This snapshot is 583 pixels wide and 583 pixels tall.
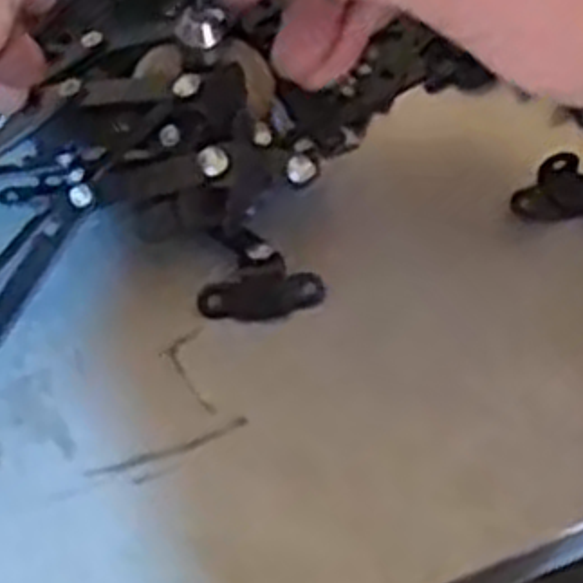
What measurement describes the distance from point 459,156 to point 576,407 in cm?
8.4

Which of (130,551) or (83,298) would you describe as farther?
(83,298)

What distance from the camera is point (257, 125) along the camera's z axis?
366 mm

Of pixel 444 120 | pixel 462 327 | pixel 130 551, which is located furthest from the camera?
pixel 444 120

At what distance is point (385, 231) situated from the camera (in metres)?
0.375

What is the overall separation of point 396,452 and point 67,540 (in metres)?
0.086

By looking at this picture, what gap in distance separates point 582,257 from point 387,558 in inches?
4.07

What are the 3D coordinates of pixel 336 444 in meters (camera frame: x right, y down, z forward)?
(0.012, 0.040, 0.341)

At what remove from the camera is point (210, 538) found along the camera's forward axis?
1.079 ft

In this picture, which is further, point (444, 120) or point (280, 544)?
point (444, 120)

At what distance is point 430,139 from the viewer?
0.391m

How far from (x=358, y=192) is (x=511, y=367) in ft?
0.227

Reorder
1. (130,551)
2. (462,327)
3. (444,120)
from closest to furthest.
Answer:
(130,551), (462,327), (444,120)

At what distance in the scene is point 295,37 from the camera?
1.153 feet

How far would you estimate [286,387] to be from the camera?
34.9 centimetres

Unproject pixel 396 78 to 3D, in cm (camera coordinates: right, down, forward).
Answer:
(3.1, -6.3, 39.5)

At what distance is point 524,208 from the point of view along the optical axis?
0.375 m

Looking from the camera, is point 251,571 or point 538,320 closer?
point 251,571

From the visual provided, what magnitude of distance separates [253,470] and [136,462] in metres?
0.030

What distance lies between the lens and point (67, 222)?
35.4 centimetres

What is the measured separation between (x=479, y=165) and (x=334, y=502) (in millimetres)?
112

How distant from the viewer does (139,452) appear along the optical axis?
33.9cm

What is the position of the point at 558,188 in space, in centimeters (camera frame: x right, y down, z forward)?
(7.6, -2.9, 37.8)
